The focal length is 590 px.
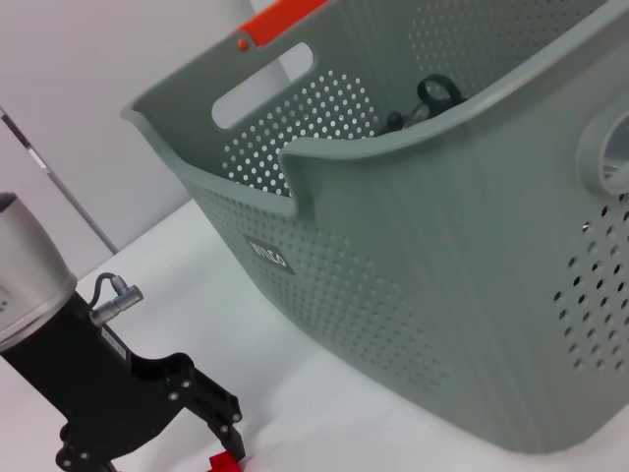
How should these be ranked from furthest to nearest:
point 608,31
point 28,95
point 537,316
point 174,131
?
point 28,95 → point 174,131 → point 537,316 → point 608,31

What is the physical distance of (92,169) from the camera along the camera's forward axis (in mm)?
732

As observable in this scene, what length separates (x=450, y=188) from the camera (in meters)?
0.191

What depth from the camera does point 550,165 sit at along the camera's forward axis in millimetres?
199

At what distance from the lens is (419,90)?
470mm

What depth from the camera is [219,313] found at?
53.4 centimetres

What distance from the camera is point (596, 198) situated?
21.6 centimetres

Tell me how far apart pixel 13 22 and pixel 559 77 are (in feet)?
2.141

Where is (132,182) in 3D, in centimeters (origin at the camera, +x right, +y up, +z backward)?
(-23.9, 7.2, -75.9)

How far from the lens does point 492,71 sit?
462 millimetres

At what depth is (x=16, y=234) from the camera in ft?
0.908

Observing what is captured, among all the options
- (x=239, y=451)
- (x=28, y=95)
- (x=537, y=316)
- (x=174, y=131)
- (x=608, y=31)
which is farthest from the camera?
(x=28, y=95)

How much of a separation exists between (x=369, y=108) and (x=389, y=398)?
0.283 metres

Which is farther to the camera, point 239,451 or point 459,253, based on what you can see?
point 239,451

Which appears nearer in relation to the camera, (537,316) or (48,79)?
(537,316)

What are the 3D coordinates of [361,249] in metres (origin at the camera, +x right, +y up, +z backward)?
(0.017, -0.004, -0.245)

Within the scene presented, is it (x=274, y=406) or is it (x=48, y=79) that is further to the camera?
(x=48, y=79)

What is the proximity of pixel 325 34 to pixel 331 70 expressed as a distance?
0.030m

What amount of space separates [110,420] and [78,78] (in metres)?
0.508

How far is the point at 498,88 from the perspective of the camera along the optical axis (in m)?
0.176

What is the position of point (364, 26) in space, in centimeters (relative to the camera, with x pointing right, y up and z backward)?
(3.8, 18.5, -52.0)

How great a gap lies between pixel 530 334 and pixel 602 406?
7.6cm
